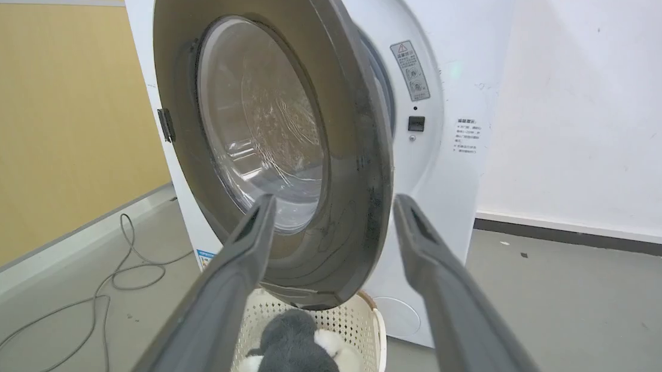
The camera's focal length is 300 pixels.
### Could you tell me how far apart the point at (169,305) and the point at (146,16) really are?
~66.5 centimeters

### What's the as-the-crow-flies distance from the point at (20,307) to the point at (501,137)?
~142.6 centimeters

### Depth-wise, which is further back, the point at (20,307) or the point at (363,361)?
The point at (20,307)

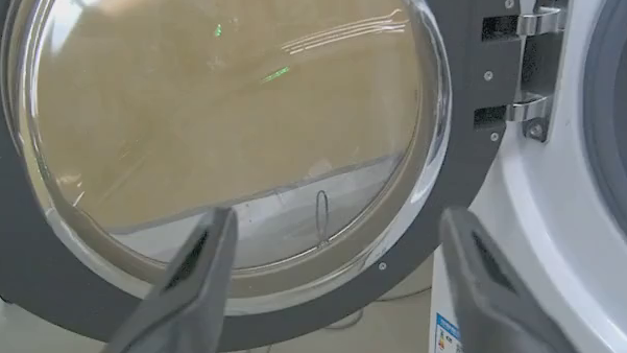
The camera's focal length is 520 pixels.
### Could you tell me how far apart the point at (176,70) and the point at (35,231) really are?
~15.9 centimeters

### What's the as-the-crow-flies distance from the point at (562,135) to the point at (239,189)?
~28.7 centimeters

### Depth-wise, which is further back, the point at (274,226) or the point at (176,70)?
The point at (274,226)

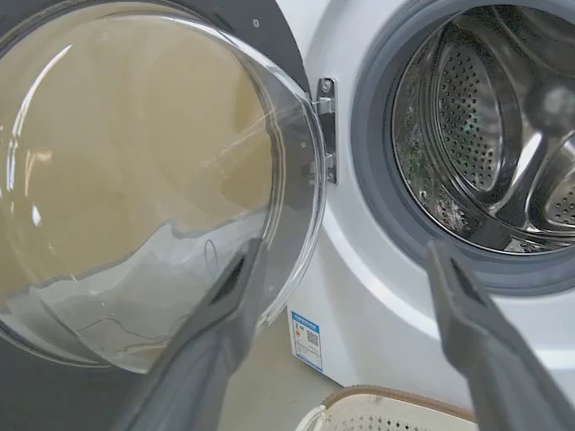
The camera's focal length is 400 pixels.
### Could you tell me how far apart the point at (342,209) and the point at (328,68) really are?
~18.8 centimeters

### What's the as-the-crow-flies distance from the point at (546,176) to the point at (284,404)?
~63.8 centimeters

### Depth-wise, which is further back, the point at (190,372) or the point at (546,176)?
The point at (546,176)

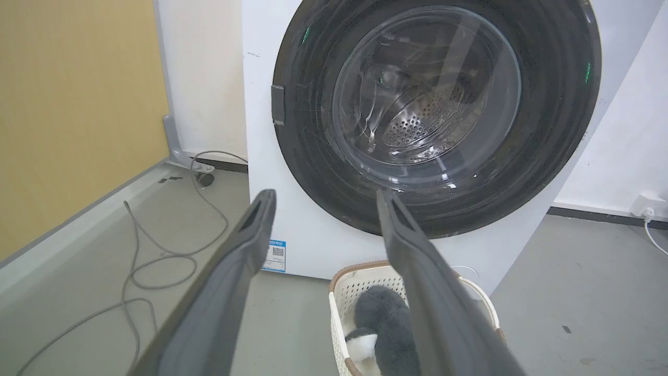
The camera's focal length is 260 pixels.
### Could you tell me how far apart the point at (333,148) and the point at (541,15) really are?
~35.2 centimeters

### What's the as-the-crow-flies distance from the point at (79,66) to the point at (415,179)?
~89.8 centimeters

### Depth-wise, which is further back, the point at (333,148) or the point at (173,118)?
The point at (173,118)

